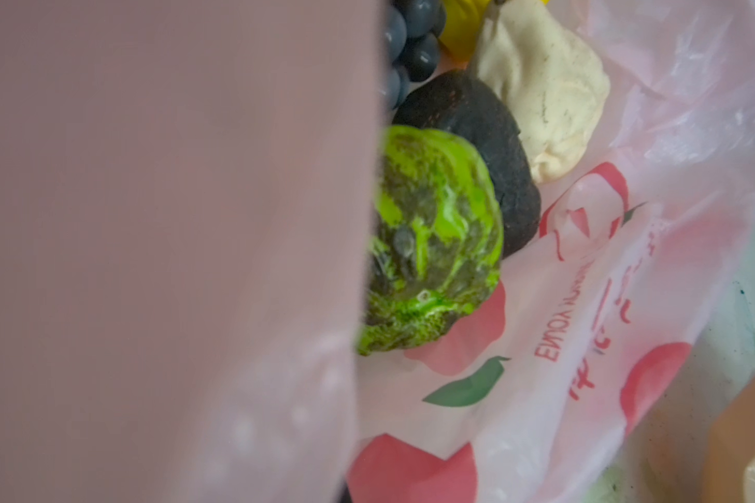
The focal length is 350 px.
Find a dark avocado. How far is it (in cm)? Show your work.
Pixel: (456, 105)
Endpoints: (424, 84), (539, 222)
Apparent span = √((539 − 424)² + (222 − 84)²) = 180 px
Real span ≈ 6.8 cm
Depth = focal length × real span ÷ apparent span = 350 × 6.8 ÷ 180 = 13.2 cm
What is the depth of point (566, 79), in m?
0.141
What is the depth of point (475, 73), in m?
0.145
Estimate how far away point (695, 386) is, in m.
0.261
